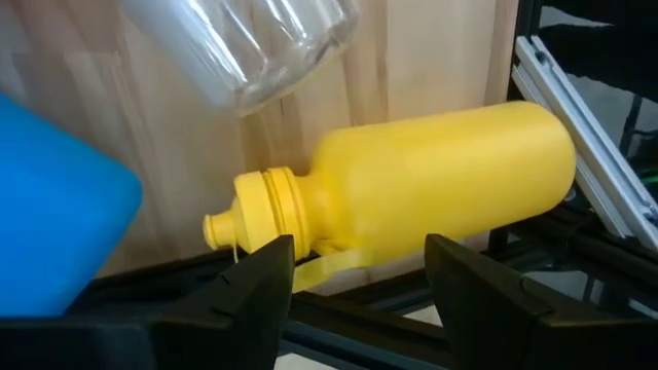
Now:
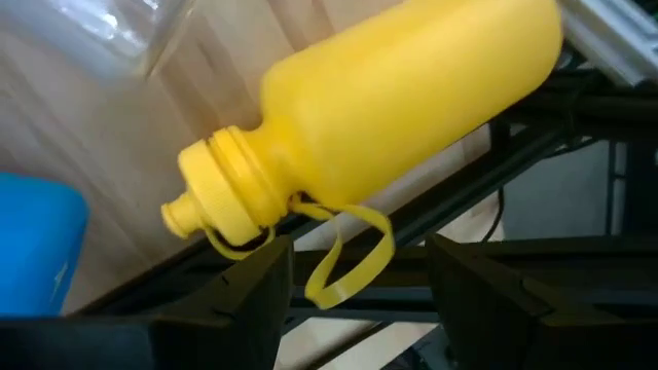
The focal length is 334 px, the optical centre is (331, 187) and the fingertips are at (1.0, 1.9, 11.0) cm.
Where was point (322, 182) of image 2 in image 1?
[348, 235]
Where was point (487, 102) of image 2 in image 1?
[502, 211]
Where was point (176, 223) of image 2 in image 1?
[213, 236]
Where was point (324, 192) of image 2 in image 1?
[346, 244]
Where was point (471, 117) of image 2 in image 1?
[484, 223]
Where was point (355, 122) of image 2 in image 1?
[391, 196]
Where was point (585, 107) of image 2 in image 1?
[579, 242]
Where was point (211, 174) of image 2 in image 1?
[261, 202]
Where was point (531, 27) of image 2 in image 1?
[552, 164]
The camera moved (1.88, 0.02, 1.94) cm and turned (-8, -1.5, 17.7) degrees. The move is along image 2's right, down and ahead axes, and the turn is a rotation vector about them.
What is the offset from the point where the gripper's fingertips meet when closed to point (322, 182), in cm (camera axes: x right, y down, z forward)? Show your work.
In image 1: (348, 235)
Lens distortion: small
Without the rotation = (348, 235) rotated by (8, 1.5, -17.7) degrees = (363, 180)
Disparity in x = 363 - 322 = 41 px
Pixels from centre = 363 - 331 = 32 px
Depth = (focal length × move right - pixels from centre × move ahead) / disparity = (334 × 1.88 - 32 × 1.94) / 41 = (627.92 - 62.08) / 41 = 565.84 / 41 = 13.8 cm
Right of the camera = (x - centre x) × depth / focal length = (322 - 331) × 13.8 / 334 = -0.4 cm
Down from the camera = (y - centre y) × depth / focal length = (182 - 187) × 13.8 / 334 = -0.2 cm
From the fingertips = (right, down, depth) - fingertips = (-0.4, -0.2, 13.8) - (1.0, 1.9, 11.0) = (-1.4, -2.1, 2.8) cm
Would the fingertips close on that exact spot? no
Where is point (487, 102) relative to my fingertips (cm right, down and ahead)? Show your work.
In image 1: (502, 211)
Lens distortion: small
Without the rotation = (502, 211) rotated by (8, 1.5, -17.7) degrees = (507, 109)
Disparity in x = 507 - 487 = 20 px
Pixels from centre = 507 - 331 = 176 px
Depth = (focal length × move right - pixels from centre × move ahead) / disparity = (334 × 1.88 - 176 × 1.94) / 20 = (627.92 - 341.44) / 20 = 286.48 / 20 = 14.3 cm
Right of the camera = (x - centre x) × depth / focal length = (487 - 331) × 14.3 / 334 = 6.7 cm
Down from the camera = (y - centre y) × depth / focal length = (102 - 187) × 14.3 / 334 = -3.6 cm
From the fingertips = (right, down, depth) - fingertips = (6.7, -3.6, 14.3) - (1.0, 1.9, 11.0) = (5.7, -5.5, 3.3) cm
Would the fingertips close on that exact spot? no
